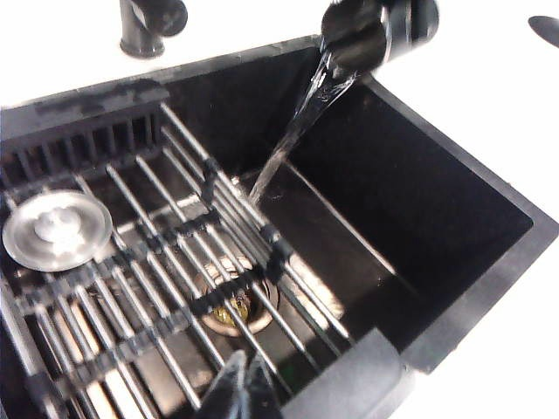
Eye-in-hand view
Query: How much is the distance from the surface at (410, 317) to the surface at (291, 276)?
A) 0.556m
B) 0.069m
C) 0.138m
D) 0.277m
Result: D)
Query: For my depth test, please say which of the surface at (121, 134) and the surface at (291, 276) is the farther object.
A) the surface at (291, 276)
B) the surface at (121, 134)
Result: B)
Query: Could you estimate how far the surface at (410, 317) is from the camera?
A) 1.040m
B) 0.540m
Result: B)
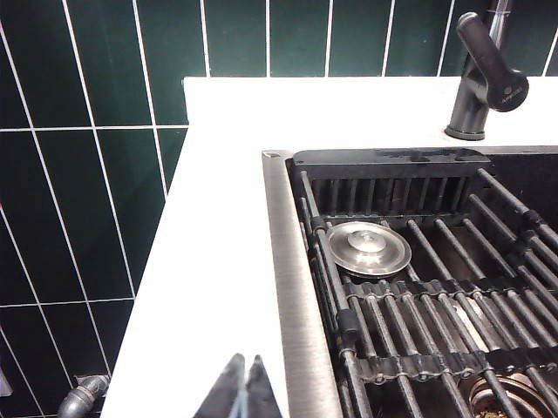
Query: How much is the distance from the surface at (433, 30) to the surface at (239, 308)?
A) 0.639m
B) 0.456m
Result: B)
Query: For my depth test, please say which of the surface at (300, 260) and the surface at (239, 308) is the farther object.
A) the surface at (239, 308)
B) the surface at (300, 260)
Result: B)
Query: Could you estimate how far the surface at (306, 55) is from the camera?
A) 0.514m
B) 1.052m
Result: A)
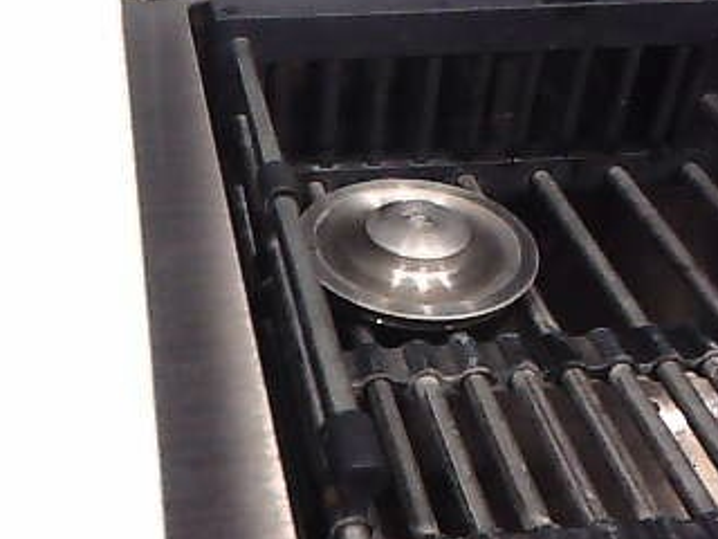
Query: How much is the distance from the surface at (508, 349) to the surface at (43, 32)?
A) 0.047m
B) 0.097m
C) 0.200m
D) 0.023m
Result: C)
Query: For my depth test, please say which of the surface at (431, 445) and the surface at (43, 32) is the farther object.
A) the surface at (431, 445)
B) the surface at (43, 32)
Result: B)
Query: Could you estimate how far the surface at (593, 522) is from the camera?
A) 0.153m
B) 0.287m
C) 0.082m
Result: B)
